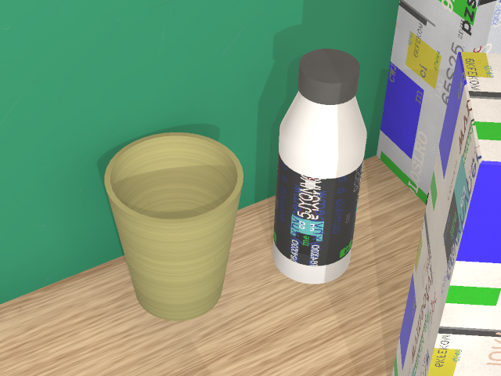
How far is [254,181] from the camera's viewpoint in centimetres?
56.6

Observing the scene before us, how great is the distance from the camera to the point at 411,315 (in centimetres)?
42.6

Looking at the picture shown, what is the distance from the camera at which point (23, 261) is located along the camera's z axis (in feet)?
1.652

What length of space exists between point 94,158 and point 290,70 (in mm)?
122

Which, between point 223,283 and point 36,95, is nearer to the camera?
point 36,95

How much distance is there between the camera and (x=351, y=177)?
1.586ft

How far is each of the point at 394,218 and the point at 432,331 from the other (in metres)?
0.207

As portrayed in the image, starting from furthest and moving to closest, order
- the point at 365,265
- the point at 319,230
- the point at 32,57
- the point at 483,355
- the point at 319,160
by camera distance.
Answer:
the point at 365,265, the point at 319,230, the point at 319,160, the point at 32,57, the point at 483,355

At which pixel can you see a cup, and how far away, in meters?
(182, 247), 0.459 meters

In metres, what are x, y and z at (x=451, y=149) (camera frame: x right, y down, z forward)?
(0.076, -0.015, 0.351)

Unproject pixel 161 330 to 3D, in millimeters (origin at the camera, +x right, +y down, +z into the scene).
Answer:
(-48, 77, 502)

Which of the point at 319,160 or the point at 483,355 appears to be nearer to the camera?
the point at 483,355

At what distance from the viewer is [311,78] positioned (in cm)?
44.9

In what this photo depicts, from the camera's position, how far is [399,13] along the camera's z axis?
1.777ft

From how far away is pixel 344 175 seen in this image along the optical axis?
47.9cm

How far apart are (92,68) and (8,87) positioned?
0.139 ft

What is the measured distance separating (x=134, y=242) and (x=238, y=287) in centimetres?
8.6

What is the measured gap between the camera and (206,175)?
50.3 centimetres
